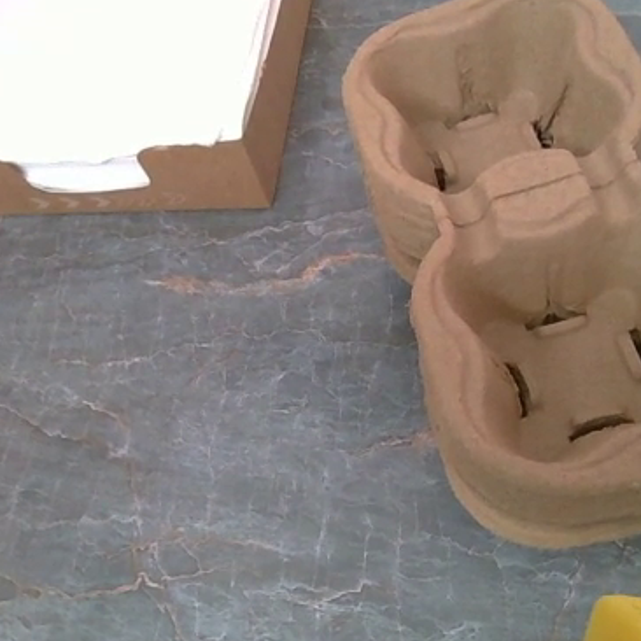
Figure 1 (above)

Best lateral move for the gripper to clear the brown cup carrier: left.
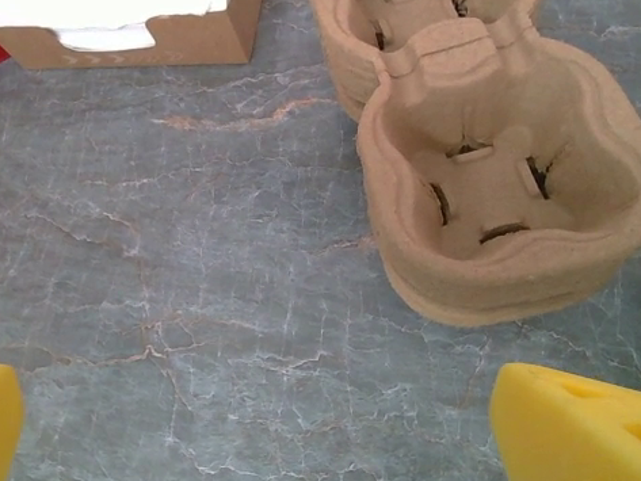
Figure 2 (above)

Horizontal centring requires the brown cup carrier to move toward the left.
